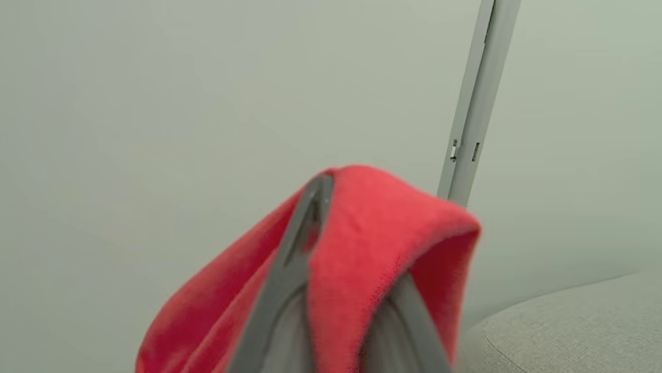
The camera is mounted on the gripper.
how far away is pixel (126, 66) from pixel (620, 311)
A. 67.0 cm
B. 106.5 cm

A

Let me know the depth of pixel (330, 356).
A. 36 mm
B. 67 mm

B

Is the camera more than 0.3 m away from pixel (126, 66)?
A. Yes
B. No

A

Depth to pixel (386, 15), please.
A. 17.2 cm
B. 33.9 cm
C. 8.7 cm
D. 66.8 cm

D

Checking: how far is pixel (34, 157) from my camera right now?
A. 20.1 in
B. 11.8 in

A

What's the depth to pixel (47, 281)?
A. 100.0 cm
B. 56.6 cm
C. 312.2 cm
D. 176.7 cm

B

